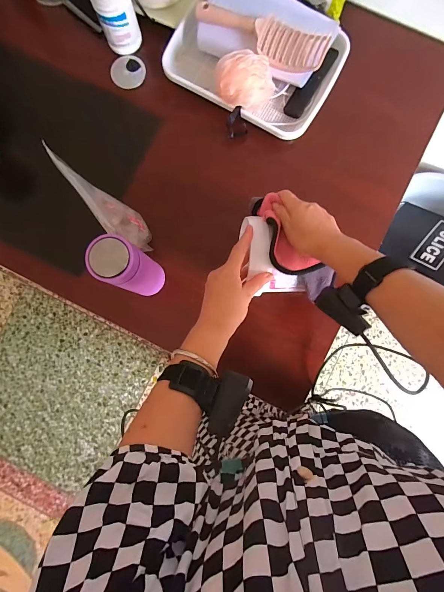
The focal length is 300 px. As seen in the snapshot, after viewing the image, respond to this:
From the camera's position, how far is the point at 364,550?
0.618 feet

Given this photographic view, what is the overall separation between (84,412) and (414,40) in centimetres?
158.5

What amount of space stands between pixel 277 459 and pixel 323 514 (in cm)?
7.7

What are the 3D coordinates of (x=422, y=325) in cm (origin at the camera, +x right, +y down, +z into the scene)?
(20.0, 3.0, 29.8)

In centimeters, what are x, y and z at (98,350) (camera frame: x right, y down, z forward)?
(-54.1, 23.9, 130.7)

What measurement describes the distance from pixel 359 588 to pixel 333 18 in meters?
0.84

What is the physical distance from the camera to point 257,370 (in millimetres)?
600

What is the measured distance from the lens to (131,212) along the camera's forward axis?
0.52 metres

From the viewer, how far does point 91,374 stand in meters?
1.30

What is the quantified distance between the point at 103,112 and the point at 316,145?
43.9 cm

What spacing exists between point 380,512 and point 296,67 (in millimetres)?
633

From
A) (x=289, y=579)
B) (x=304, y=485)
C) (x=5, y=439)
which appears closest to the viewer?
(x=289, y=579)

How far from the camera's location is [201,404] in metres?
0.34

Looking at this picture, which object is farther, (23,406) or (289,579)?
(23,406)

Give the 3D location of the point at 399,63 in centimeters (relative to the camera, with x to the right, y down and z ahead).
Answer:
(35.3, -46.2, 59.3)

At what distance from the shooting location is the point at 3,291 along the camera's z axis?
1.31 meters

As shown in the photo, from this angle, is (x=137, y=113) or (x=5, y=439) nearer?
(x=137, y=113)

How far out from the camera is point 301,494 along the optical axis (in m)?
0.24

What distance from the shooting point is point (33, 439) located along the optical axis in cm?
129.5

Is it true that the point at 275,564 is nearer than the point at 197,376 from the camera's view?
Yes

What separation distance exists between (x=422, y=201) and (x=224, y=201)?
74.4 cm

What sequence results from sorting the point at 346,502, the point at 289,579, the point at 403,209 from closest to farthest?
the point at 289,579 < the point at 346,502 < the point at 403,209

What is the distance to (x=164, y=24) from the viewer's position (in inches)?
22.51
